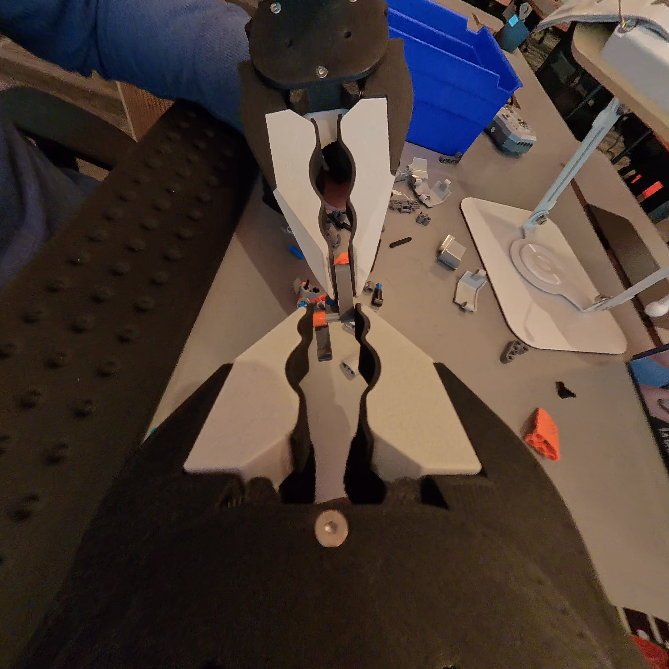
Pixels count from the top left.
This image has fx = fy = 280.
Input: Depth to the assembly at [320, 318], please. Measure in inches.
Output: 6.0 in
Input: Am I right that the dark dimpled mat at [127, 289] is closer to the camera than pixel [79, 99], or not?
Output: yep
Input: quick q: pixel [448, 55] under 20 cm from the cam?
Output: nope
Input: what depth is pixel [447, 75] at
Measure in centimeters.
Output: 33.8 cm
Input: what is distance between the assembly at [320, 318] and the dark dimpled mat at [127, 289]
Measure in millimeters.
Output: 127 mm
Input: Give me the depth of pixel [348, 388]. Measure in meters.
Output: 0.209 m
